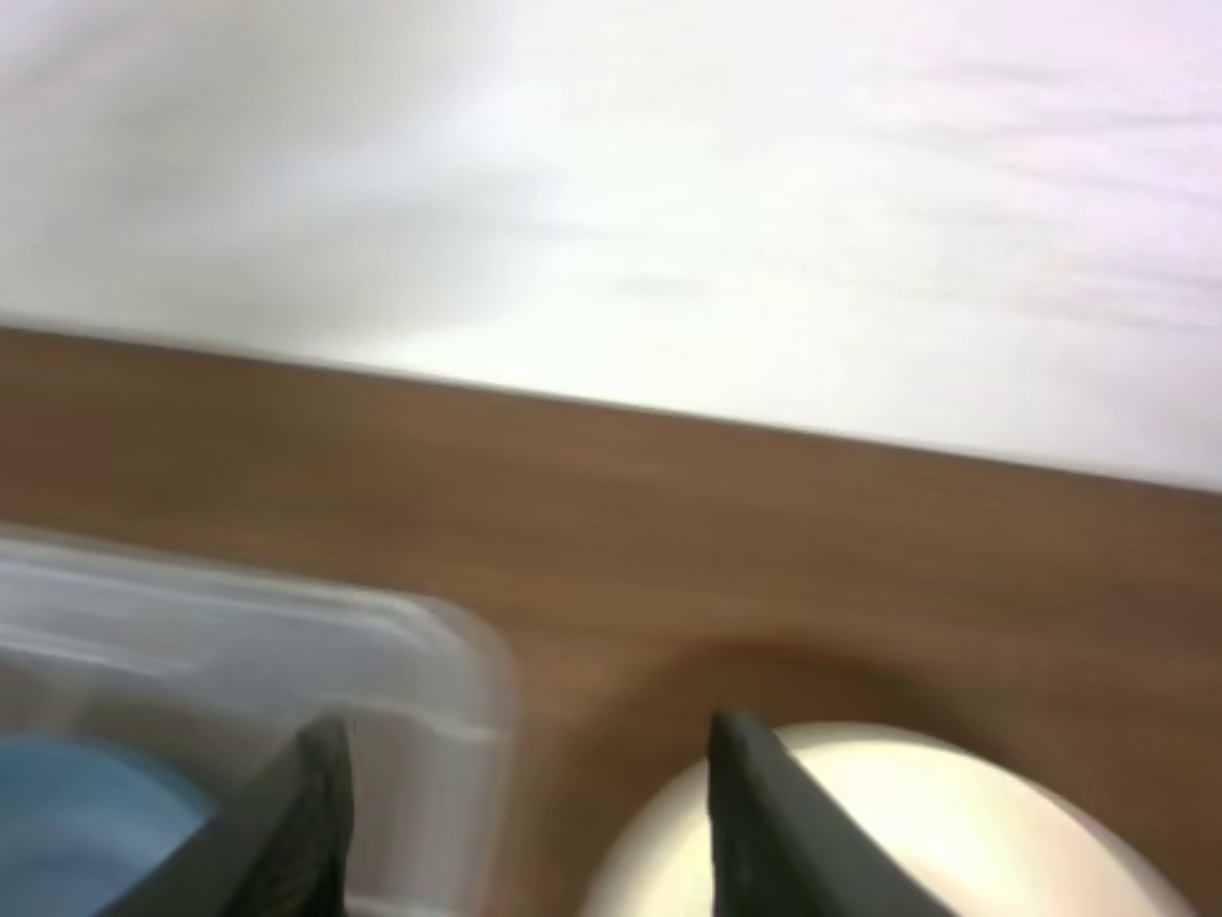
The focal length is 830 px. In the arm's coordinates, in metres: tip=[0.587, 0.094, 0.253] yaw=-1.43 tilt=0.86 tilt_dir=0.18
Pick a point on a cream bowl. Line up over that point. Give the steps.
Cream bowl: at (899, 816)
Spot straight below the gripper: (533, 812)
Offset right in the picture ~ 0.137 m
Offset up in the picture ~ -0.001 m
Picture right, in the arm's axes = (cos(yaw), sin(yaw)) = (cos(-1.43), sin(-1.43)) = (0.140, -0.990)
Picture up, in the arm's axes = (-sin(yaw), cos(yaw)) = (0.990, 0.140)
Move = offset right * picture right + offset up * picture up = 0.137 * (0.140, -0.990) + (-0.001) * (0.990, 0.140) = (0.018, -0.136) m
Goal = tip + move = (0.587, 0.094) + (0.018, -0.136) = (0.605, -0.042) m
Length of the move = sqrt(0.018**2 + (-0.136)**2) = 0.137 m
Lined up already (within 0.02 m)? 0.137 >= 0.02, so no
